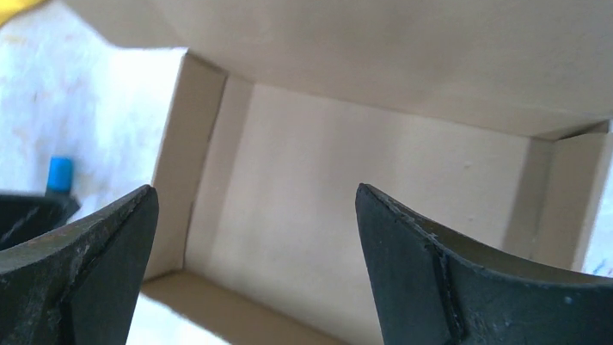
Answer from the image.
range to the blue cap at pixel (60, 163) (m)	0.39
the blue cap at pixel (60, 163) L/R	left
